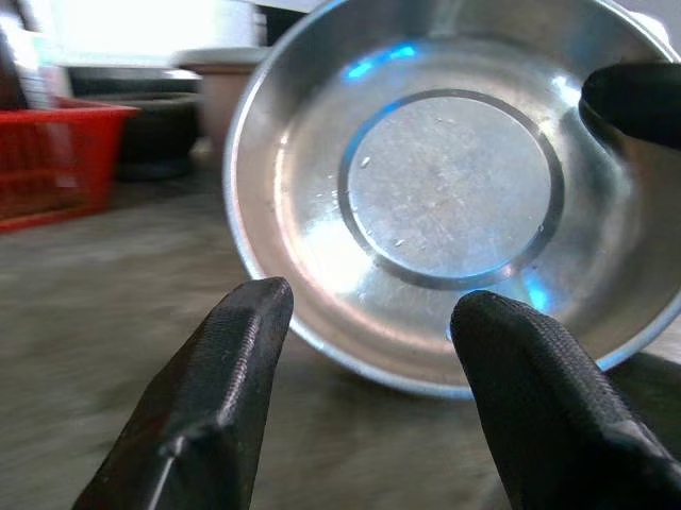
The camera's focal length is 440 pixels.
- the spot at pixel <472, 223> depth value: 17.6 cm
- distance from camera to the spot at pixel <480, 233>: 17.5 cm
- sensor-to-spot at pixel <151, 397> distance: 6.1 cm
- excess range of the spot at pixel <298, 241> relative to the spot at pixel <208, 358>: 12.3 cm
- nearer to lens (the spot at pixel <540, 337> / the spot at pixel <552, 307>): the spot at pixel <540, 337>
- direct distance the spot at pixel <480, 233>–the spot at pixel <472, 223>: 0.5 cm
